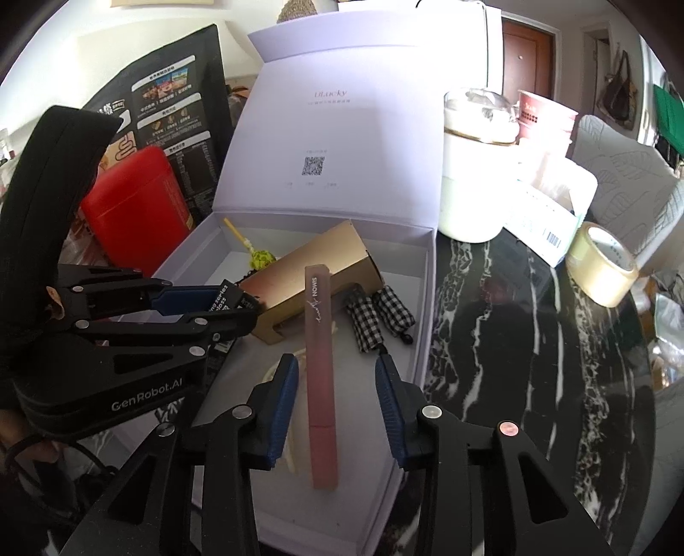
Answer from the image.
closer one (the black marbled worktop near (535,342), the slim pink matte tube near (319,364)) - the slim pink matte tube
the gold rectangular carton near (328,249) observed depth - 0.17 meters
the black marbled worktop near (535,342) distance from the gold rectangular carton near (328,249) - 0.19 meters
